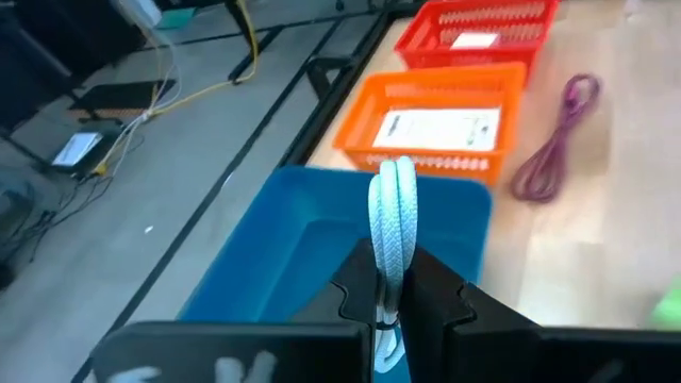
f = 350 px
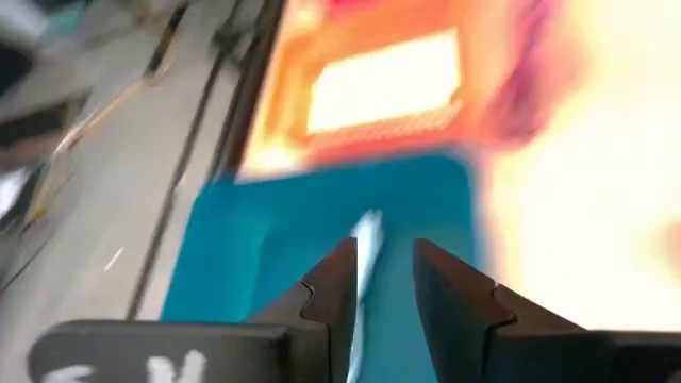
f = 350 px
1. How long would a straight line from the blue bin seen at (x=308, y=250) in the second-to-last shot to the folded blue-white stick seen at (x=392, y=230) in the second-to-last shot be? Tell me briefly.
roughly 25 cm
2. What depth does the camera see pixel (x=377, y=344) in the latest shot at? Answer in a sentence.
That's 21 cm.
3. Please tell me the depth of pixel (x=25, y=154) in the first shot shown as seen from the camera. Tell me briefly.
Estimated at 247 cm.
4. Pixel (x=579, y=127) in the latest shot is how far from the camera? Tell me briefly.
Close to 21 cm.
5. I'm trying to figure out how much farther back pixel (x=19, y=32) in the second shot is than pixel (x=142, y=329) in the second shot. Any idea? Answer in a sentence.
Pixel (x=19, y=32) in the second shot is farther by 315 cm.
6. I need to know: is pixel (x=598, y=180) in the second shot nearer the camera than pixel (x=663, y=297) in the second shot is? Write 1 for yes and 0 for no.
0
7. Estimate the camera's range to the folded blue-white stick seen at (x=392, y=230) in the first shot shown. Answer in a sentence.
It's 8 cm away.
